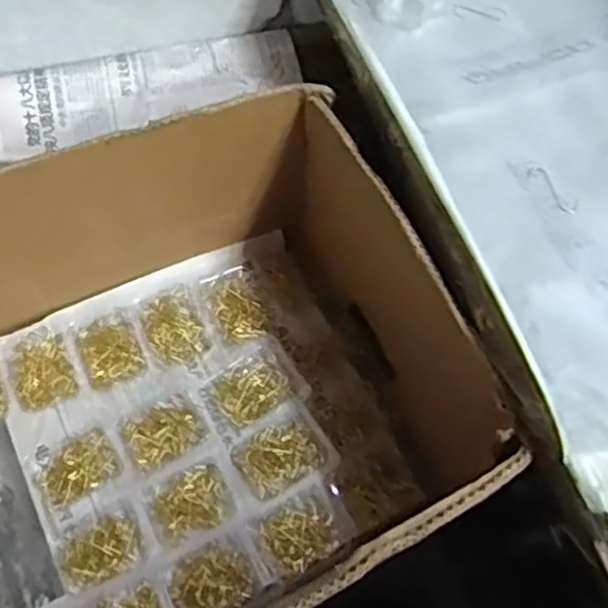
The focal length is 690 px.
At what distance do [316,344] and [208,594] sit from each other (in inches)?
10.05

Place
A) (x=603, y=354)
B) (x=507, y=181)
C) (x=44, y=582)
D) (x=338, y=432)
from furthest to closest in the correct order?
(x=338, y=432)
(x=44, y=582)
(x=507, y=181)
(x=603, y=354)

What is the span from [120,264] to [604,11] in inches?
18.37

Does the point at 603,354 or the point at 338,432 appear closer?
the point at 603,354

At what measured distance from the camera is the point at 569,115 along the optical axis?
515 mm

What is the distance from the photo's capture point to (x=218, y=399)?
2.149 feet

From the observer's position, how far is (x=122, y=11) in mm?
577

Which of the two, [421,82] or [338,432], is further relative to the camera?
[338,432]

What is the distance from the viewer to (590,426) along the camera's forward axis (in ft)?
1.39

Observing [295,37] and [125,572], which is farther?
[295,37]

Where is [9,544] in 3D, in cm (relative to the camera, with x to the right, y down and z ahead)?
(-25.6, 20.9, 57.3)

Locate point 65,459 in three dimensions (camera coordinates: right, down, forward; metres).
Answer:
(-0.215, 0.140, 0.600)

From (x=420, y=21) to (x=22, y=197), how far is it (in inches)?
13.17

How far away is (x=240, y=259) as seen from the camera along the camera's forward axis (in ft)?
2.36

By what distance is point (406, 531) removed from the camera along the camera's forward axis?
0.41 metres

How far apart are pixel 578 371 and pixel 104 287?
0.44m

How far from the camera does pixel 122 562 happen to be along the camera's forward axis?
1.895ft

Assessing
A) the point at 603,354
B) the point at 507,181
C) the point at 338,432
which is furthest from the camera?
the point at 338,432

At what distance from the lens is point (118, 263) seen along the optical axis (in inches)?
25.76

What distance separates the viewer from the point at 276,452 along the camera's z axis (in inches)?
25.00

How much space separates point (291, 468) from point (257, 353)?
11.6cm

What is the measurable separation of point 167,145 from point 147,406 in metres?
0.25

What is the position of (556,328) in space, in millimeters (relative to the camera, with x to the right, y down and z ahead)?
(155, 15, 441)
